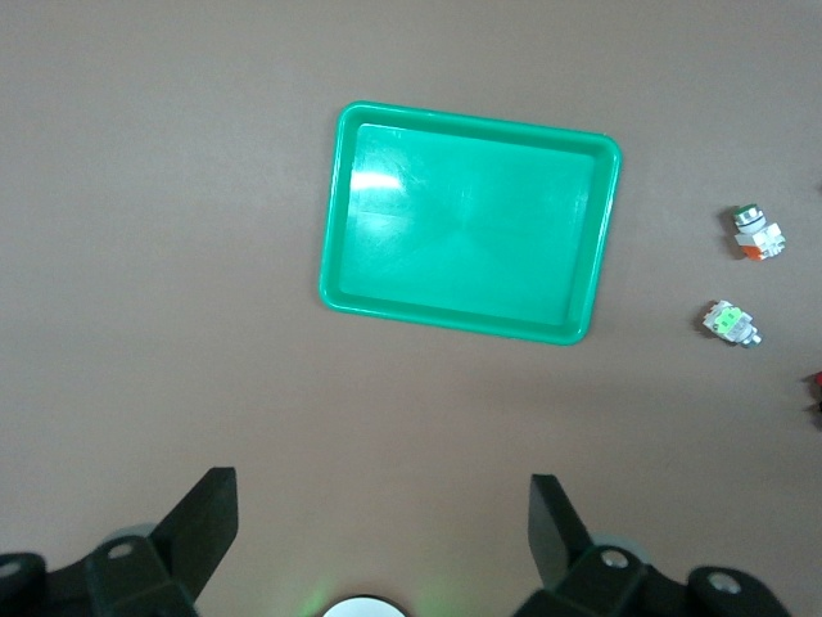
<question>Looking at the picture, what's the actual width of the green tray? A rough figure will do.</question>
<answer>~33 cm</answer>
